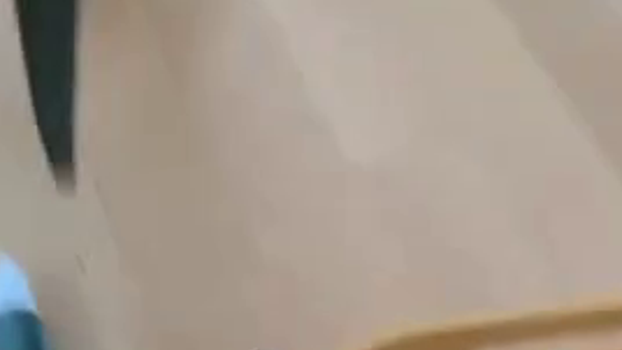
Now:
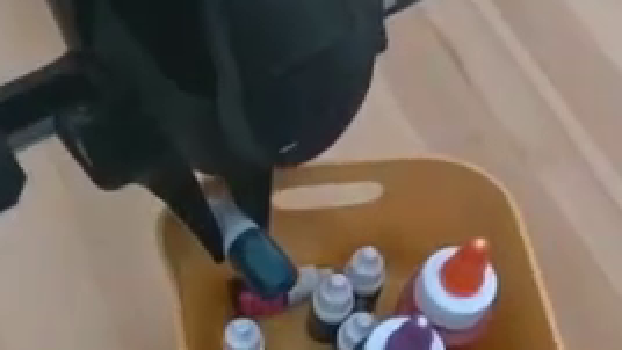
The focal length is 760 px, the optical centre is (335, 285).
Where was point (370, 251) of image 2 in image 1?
out of view
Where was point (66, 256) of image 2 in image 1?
out of view
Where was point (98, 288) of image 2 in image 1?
out of view
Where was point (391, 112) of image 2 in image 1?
[600, 173]
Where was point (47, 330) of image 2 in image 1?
out of view
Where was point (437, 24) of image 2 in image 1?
out of view
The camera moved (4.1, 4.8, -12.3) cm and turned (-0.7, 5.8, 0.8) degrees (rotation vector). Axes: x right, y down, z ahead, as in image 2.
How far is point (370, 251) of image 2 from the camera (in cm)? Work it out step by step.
Same point in image 1: out of view, so can't triangulate
Depth: about 33.1 cm
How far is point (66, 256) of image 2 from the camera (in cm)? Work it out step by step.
Same point in image 1: out of view, so can't triangulate
Depth: about 36.4 cm
